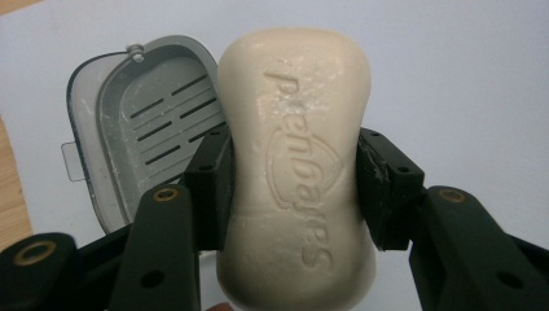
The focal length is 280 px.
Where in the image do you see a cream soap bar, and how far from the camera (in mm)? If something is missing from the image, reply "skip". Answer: (x=298, y=175), 83 mm
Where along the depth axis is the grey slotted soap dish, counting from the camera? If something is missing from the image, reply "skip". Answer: 168 mm or so.
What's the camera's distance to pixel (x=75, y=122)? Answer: About 155 mm.
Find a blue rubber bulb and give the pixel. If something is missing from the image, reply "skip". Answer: skip
